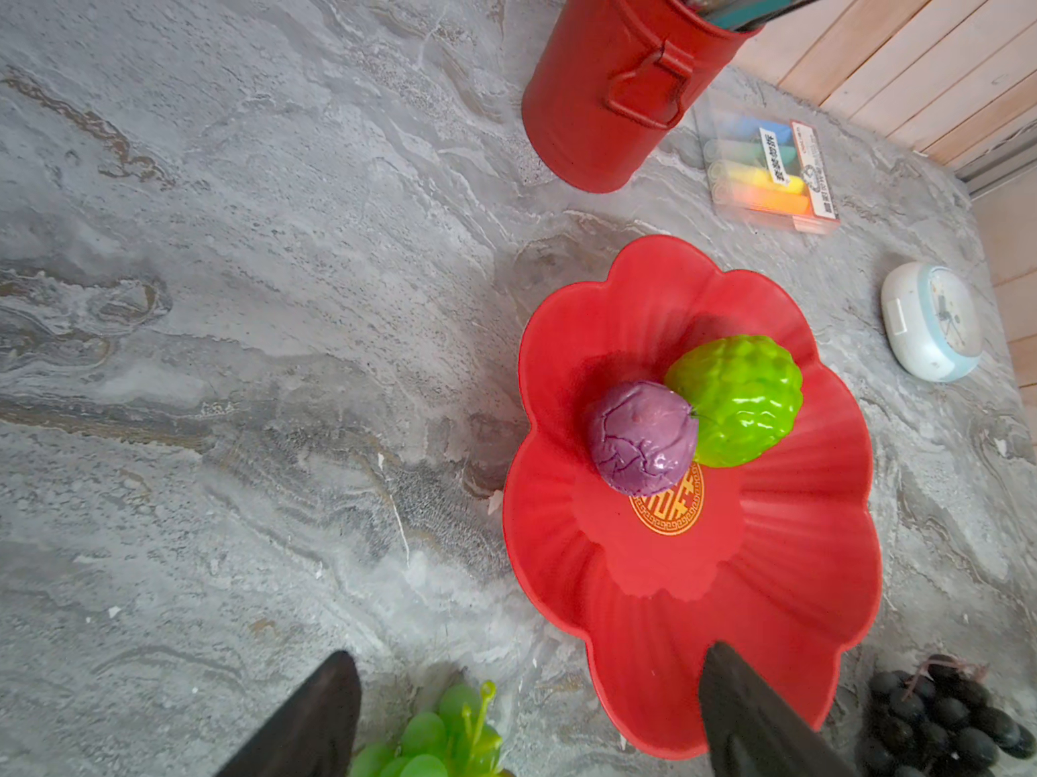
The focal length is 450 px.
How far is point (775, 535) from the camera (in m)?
0.297
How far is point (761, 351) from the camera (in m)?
0.243
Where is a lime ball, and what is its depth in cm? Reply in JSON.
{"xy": [737, 400], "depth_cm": 23.9}
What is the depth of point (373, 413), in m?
0.225
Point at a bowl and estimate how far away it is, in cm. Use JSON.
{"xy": [797, 529], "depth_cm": 29.4}
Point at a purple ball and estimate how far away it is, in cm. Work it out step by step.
Location: (640, 439)
Edge pixels: (643, 380), (643, 497)
Size in pixels = 497 − 380 = 117 px
True size ≈ 5.8 cm
Depth = focal length × true size / size in pixels = 450 × 5.8 / 117 = 22.3 cm
